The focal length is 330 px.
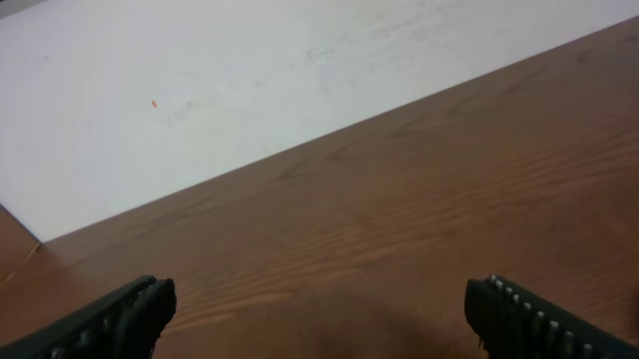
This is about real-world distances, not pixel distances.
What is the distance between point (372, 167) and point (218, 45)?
0.321 metres

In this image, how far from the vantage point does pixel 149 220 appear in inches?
22.42

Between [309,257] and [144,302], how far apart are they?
0.280 meters

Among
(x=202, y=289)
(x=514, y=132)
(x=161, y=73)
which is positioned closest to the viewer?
(x=202, y=289)

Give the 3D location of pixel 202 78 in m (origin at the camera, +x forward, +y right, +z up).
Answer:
(0.548, -0.203, 0.173)

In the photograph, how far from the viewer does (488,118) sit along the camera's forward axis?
0.479 metres

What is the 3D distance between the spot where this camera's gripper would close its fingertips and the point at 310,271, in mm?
253

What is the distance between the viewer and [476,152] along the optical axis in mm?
419

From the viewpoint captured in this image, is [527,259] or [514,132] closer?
[527,259]

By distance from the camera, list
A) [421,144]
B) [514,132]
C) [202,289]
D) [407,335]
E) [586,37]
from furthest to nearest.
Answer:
[586,37], [421,144], [514,132], [202,289], [407,335]

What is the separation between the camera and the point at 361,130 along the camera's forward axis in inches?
23.26

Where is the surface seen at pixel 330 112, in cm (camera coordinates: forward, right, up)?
(60.7, 1.7, 12.7)

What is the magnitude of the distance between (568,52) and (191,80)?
66.7cm

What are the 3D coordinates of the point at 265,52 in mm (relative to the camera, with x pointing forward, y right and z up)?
(543, -96, 215)

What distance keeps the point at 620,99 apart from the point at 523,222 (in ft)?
0.869

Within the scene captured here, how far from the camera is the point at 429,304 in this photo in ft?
0.868

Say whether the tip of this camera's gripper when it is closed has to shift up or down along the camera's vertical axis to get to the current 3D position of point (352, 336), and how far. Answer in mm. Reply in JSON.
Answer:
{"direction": "down", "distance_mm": 94}

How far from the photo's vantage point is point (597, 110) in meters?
0.409

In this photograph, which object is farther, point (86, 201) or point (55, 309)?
point (86, 201)

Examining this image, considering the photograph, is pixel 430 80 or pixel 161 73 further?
pixel 430 80

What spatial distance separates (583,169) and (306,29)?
1.419 ft

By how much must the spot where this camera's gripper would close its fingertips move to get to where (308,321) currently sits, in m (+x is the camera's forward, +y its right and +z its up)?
(0.195, -0.012, -0.093)

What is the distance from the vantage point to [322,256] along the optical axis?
352 mm

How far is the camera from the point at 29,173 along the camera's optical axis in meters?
0.579

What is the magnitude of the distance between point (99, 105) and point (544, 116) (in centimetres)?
68.9

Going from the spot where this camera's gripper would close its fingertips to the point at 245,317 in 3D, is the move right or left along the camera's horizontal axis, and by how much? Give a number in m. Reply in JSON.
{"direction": "left", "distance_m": 0.075}

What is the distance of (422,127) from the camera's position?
0.522 m
